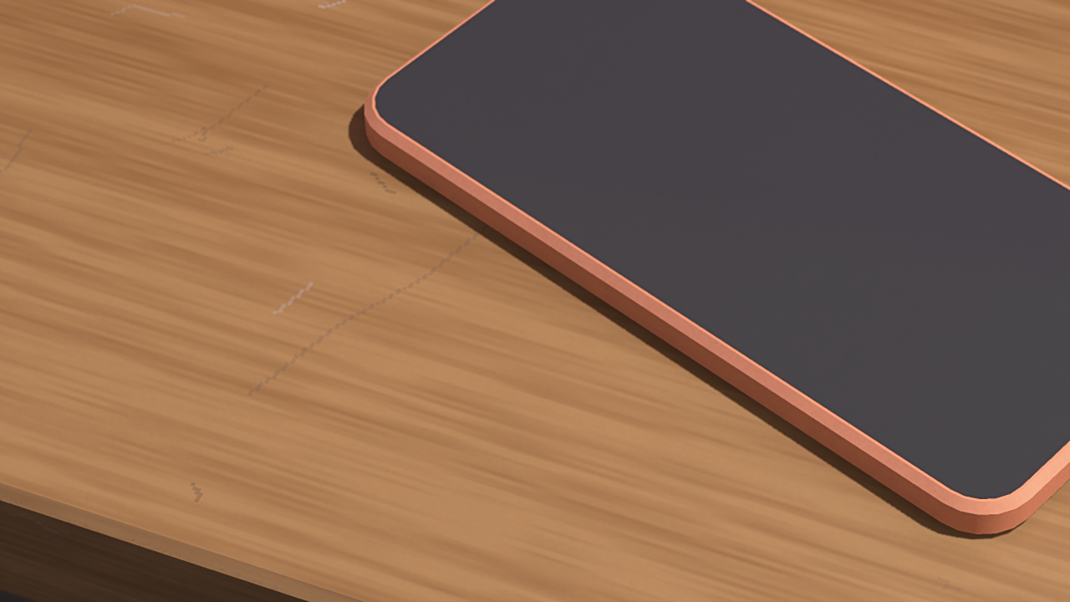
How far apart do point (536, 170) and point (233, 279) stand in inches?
2.24

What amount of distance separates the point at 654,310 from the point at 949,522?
64mm

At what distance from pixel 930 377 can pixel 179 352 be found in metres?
0.129

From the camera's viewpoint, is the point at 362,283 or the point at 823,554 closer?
the point at 823,554

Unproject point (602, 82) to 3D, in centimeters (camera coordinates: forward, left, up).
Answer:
(61.9, -1.2, 4.0)

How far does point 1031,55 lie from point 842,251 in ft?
0.230

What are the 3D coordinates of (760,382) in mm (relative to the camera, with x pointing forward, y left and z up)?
(571, -38, -14)

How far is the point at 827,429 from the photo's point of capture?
56.5 cm

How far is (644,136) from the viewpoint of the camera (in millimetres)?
610

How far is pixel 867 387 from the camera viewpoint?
568mm

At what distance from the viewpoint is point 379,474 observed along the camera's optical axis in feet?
1.863

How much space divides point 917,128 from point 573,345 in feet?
0.251

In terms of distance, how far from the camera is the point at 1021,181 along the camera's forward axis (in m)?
0.600

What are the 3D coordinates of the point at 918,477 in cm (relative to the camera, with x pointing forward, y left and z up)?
(55.5, -6.3, -2.9)

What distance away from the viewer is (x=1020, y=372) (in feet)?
1.868

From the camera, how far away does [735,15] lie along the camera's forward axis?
0.631m

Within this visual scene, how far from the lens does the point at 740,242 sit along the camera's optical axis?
59.1cm

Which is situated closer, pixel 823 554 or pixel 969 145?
pixel 823 554

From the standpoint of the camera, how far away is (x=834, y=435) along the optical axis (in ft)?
1.851

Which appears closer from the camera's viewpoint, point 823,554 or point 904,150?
point 823,554

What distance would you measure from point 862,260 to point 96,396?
13.4 cm
